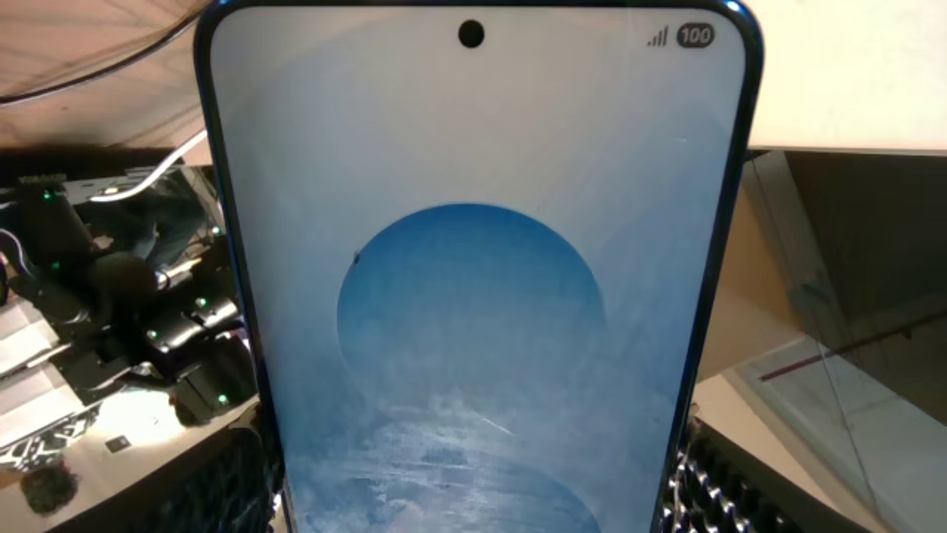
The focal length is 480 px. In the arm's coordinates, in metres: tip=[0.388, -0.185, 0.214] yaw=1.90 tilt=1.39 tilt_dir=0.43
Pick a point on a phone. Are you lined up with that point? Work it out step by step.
Phone: at (478, 154)
Spot straight below the gripper: (473, 437)
Offset right in the image ≈ 0.027 m
Offset up in the image ≈ 0.011 m
Image right, in the arm's axes = (cos(yaw), sin(yaw)) = (cos(1.90), sin(1.90)) = (-0.323, 0.946)
Image up, in the arm's axes = (-sin(yaw), cos(yaw)) = (-0.946, -0.323)
Move = offset right × image right + offset up × image up = 0.027 × (-0.323, 0.946) + 0.011 × (-0.946, -0.323) = (-0.019, 0.022) m
Goal = tip + move = (0.388, -0.185) + (-0.019, 0.022) = (0.369, -0.163) m
Length of the move = √((-0.019)² + 0.022²) = 0.029 m
Lined up (within 0.02 m)? 0.029 ≥ 0.02, so no
